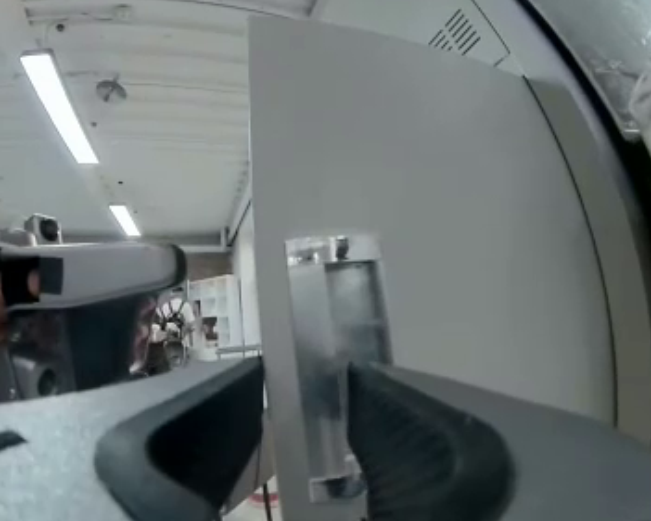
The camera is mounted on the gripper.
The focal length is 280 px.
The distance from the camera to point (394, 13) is 0.334m.
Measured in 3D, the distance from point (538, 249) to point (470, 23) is 0.269m.
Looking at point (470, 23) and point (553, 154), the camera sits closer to point (553, 154).
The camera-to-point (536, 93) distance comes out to 0.193m.
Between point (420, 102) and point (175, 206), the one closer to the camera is point (420, 102).
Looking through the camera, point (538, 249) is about 0.156m away.
